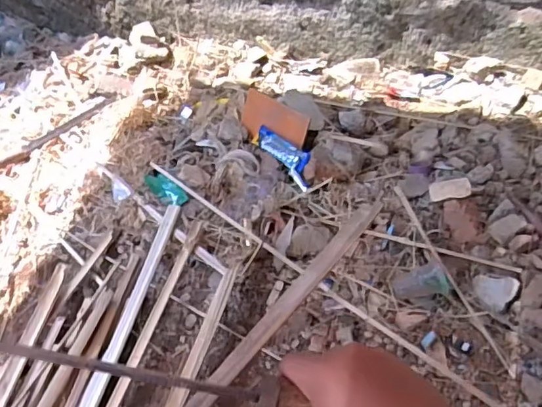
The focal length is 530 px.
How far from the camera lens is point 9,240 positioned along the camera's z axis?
3.726 feet

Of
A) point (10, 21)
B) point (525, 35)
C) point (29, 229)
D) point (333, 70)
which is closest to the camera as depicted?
point (29, 229)

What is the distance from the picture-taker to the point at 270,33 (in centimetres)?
152.5

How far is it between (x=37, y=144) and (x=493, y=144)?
1.08 m

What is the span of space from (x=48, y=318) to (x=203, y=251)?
30.9 centimetres

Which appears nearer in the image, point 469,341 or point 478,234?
point 469,341

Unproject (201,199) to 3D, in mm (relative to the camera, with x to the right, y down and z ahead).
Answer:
(-147, -8, 1121)

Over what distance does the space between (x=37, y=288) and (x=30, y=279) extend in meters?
0.03

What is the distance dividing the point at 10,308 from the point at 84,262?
16.5cm

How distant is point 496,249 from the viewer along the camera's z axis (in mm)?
990

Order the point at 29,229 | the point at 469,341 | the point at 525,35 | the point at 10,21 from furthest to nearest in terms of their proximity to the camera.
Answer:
the point at 10,21
the point at 525,35
the point at 29,229
the point at 469,341

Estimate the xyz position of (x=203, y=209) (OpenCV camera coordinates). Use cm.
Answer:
(-14.1, 1.3, 110.8)

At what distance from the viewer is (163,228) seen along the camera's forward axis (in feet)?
3.47

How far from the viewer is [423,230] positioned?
102.0 centimetres

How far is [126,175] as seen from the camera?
1178 mm

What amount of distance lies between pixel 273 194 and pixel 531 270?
0.51 meters

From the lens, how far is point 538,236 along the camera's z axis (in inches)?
39.85

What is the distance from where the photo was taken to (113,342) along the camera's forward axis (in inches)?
35.95

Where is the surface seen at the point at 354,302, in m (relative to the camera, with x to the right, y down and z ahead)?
(0.152, 0.182, 0.967)

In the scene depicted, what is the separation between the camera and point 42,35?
1762mm

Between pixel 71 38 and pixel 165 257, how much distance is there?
106.0 centimetres

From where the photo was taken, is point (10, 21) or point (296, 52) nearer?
point (296, 52)
